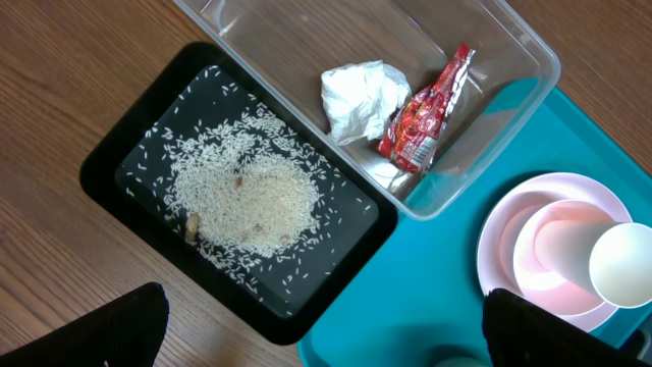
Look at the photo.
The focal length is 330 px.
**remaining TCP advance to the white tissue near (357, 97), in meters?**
~0.246 meters.

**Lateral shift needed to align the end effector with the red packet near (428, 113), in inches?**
3.8 inches to the right.

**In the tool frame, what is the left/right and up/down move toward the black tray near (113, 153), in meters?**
0.216 meters to the left, 0.046 meters down.

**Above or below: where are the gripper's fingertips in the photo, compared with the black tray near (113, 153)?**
Below.

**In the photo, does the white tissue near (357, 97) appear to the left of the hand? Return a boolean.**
False

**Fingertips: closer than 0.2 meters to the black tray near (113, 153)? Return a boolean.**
False

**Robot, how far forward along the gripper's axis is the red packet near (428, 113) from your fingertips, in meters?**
~0.244 meters.

